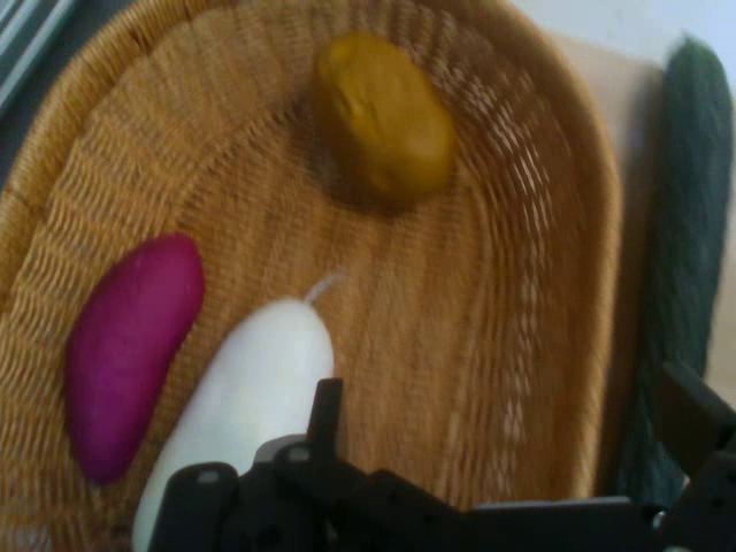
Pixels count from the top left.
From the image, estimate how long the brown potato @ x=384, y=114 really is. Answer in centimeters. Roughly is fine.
around 9cm
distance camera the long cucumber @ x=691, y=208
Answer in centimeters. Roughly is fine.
around 34cm
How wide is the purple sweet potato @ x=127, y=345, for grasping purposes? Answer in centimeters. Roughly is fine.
around 5cm
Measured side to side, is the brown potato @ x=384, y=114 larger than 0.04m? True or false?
true
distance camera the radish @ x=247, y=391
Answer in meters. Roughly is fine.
around 0.29m
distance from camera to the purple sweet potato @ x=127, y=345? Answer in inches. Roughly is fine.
around 12in
